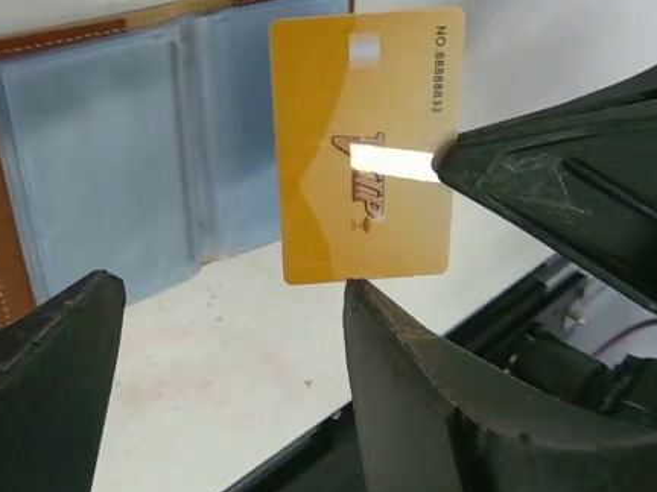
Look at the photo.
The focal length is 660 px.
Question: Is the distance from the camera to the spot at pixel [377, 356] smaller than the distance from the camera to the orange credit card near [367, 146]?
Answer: Yes.

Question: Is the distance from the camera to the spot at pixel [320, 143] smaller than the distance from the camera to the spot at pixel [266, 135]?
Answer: Yes.

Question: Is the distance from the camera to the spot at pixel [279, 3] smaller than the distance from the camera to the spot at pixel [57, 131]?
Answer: No.

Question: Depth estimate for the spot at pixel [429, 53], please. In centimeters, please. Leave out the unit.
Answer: 18.5

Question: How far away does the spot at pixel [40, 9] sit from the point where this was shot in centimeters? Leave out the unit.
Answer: 17.8

